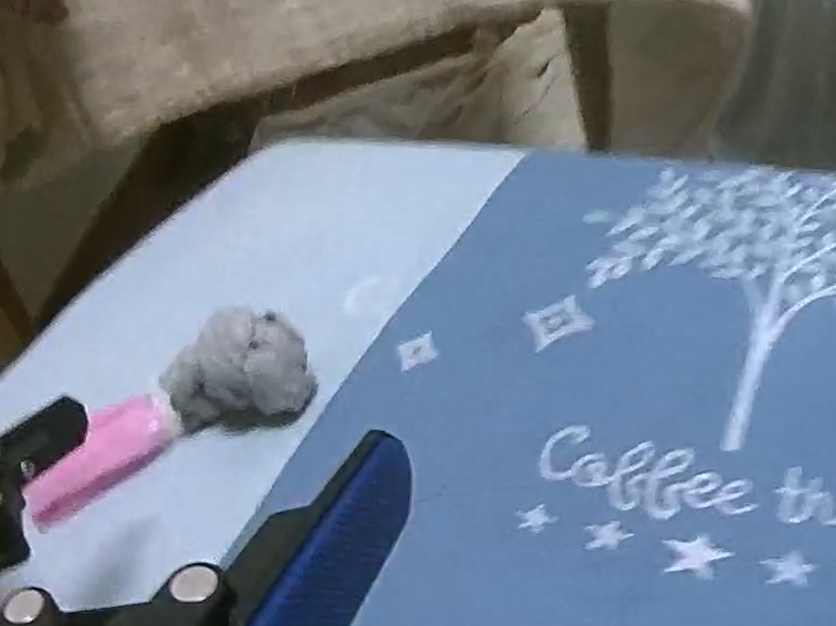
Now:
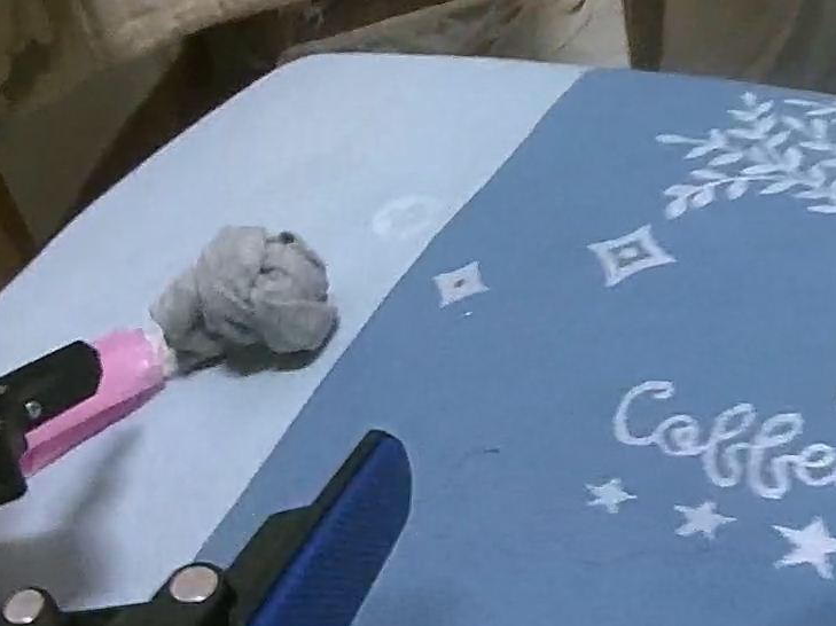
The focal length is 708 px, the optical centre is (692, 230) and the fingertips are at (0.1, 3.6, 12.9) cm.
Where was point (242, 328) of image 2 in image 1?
[237, 393]
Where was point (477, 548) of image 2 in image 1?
[432, 564]
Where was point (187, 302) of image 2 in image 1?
[190, 372]
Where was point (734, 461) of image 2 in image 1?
[635, 489]
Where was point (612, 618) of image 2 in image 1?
[537, 615]
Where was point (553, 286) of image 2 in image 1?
[493, 350]
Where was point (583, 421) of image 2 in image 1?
[516, 461]
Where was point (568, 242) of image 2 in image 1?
[506, 312]
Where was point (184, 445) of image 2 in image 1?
[190, 496]
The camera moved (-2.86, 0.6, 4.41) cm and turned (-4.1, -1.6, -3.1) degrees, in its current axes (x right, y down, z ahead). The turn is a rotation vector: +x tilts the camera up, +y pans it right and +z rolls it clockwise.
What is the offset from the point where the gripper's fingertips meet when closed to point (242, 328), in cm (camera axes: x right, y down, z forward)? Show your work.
Same point in image 1: (237, 393)
Lens distortion: too large to triangulate
Estimated depth ≈ 20.2 cm
Right of the camera ≈ -15.2 cm
Down from the camera ≈ 3.3 cm
Offset = (right, down, depth) − fingertips = (-15.2, 3.3, 20.2) − (0.1, 3.6, 12.9) = (-15.3, -0.3, 7.3) cm
Would closing now pinch that exact spot? no
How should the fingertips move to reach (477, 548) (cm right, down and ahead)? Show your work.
Same point in image 1: (432, 564)
Lens distortion: too large to triangulate
Estimated depth ≈ 16.8 cm
Right of the camera ≈ -5.7 cm
Down from the camera ≈ 8.4 cm
Offset = (right, down, depth) − fingertips = (-5.7, 8.4, 16.8) − (0.1, 3.6, 12.9) = (-5.8, 4.8, 3.9) cm
Would closing now pinch that exact spot? no
